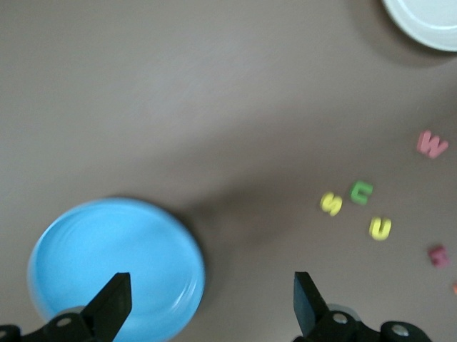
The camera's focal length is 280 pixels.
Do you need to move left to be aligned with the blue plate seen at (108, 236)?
yes
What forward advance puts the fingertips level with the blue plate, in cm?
roughly 16.2 centimetres
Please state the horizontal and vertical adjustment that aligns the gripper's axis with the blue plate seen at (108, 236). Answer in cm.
13.5 centimetres left and 2.7 centimetres down
